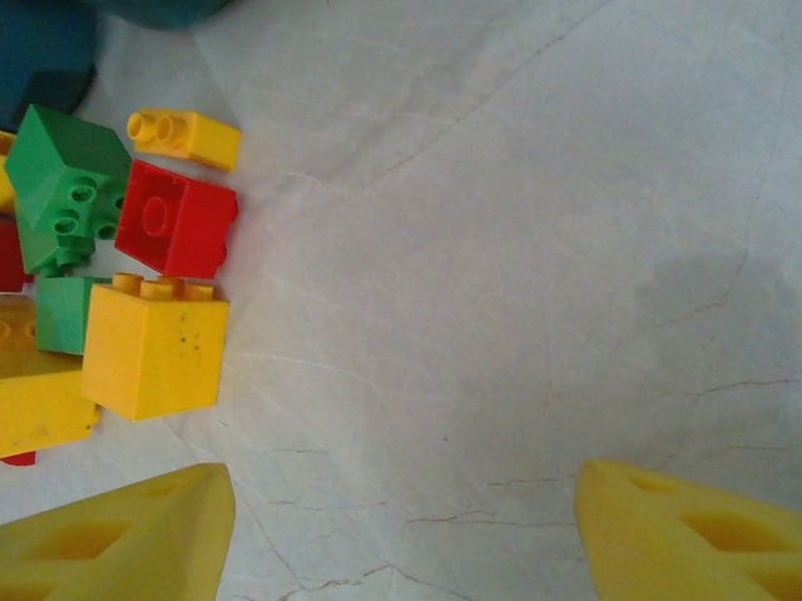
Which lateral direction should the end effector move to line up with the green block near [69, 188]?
Left.
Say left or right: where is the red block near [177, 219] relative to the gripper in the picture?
Left.
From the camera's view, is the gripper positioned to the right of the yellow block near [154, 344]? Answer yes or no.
Yes.
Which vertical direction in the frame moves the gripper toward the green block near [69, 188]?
Up.
